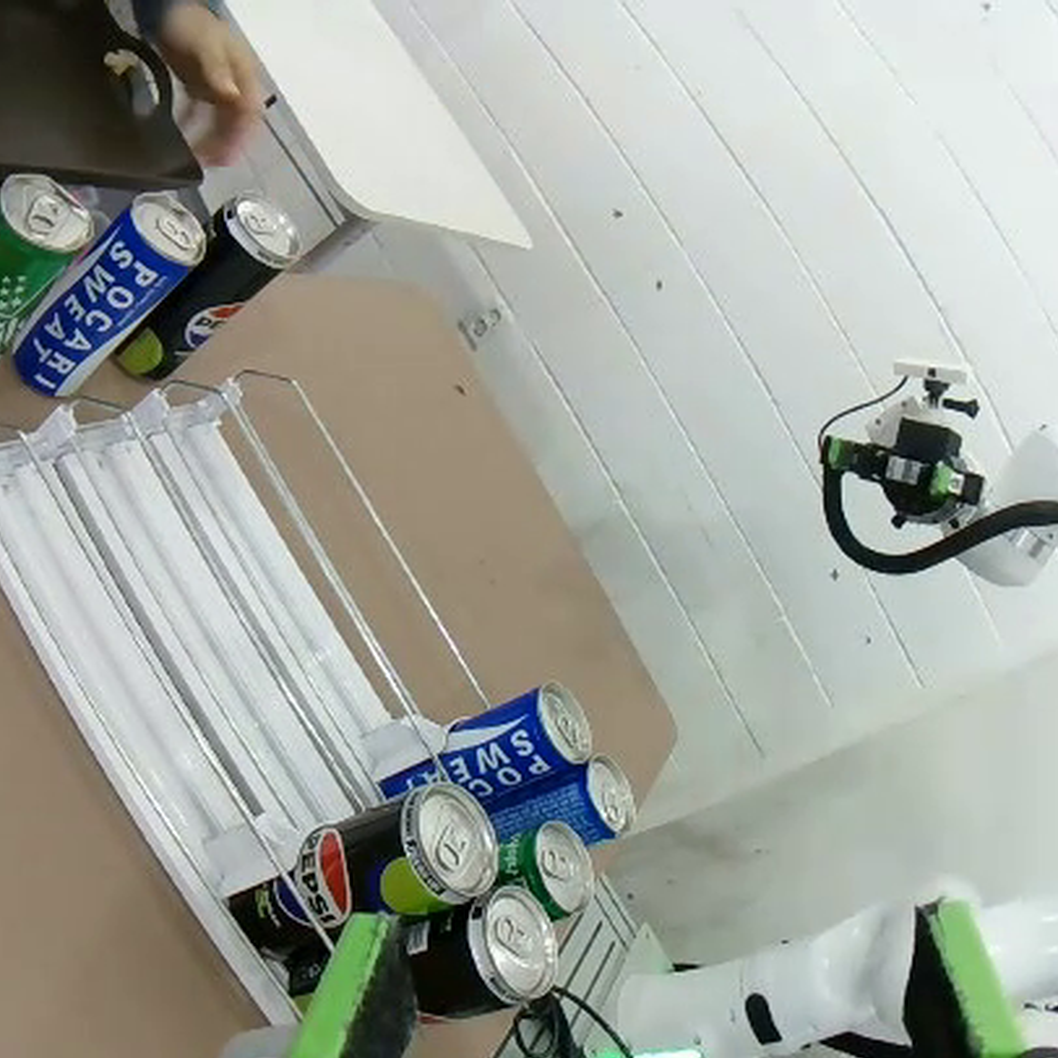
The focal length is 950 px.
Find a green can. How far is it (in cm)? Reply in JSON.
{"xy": [548, 861], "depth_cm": 47.2}
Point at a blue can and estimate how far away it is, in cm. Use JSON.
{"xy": [152, 246], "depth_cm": 43.4}
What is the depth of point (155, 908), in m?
0.432
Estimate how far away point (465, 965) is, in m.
0.398
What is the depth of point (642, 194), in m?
1.765
